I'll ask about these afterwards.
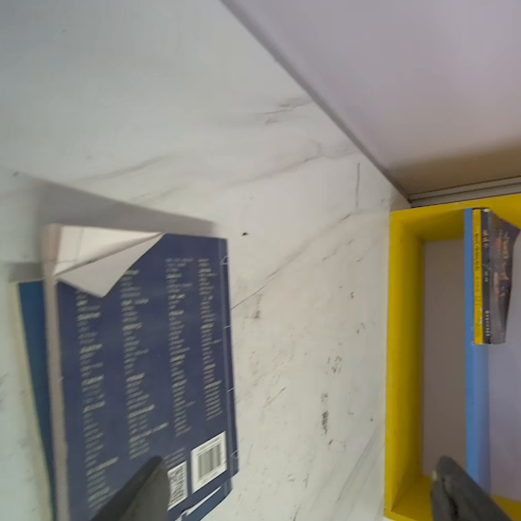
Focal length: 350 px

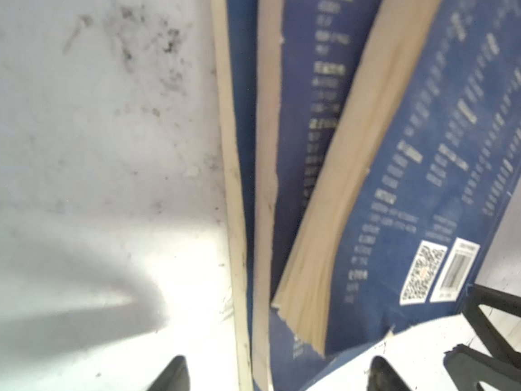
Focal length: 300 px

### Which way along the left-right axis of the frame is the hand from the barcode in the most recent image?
Left

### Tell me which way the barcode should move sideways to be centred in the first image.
Right

